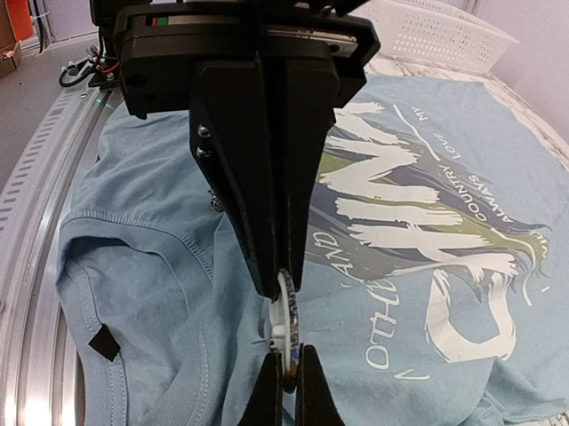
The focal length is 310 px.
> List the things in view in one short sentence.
In view are a black gripper, a light blue printed T-shirt, a white plastic basket, a metal rail and some wires.
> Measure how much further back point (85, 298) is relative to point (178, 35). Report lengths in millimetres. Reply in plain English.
Depth-wise, point (85, 298) exceeds point (178, 35) by 72 millimetres.
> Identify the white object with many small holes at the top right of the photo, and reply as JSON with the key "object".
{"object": "plastic basket"}
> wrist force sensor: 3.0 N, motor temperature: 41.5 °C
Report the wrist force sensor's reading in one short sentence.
The wrist force sensor reads 3.0 N.
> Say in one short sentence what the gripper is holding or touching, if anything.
The black gripper's closed fingertips have a thin, whitish piece of something between them, but it's unclear what it is.
